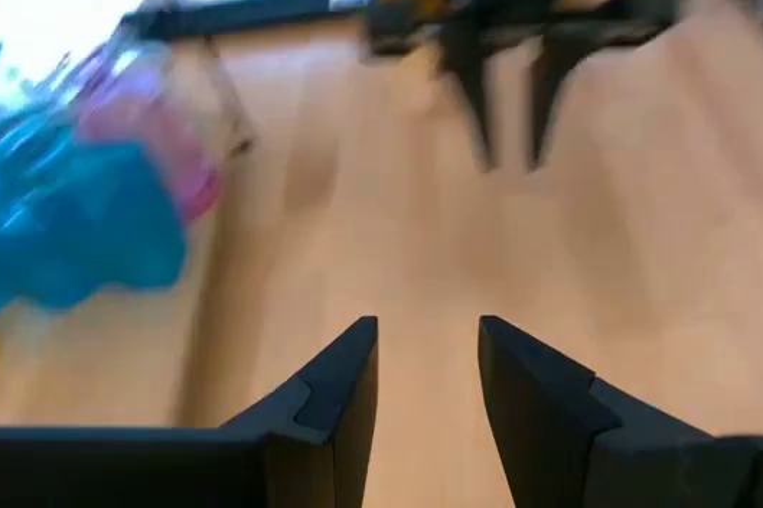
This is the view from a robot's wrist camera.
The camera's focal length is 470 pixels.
> Would the gripper still be short of the vases at <55, 234> after advancing 10 in in the direction it points?
A: No B: Yes
A
> Measure the sideways offset of the vases at <55, 234> from the jaws.
A: 7.7 in to the left B: 7.7 in to the right
A
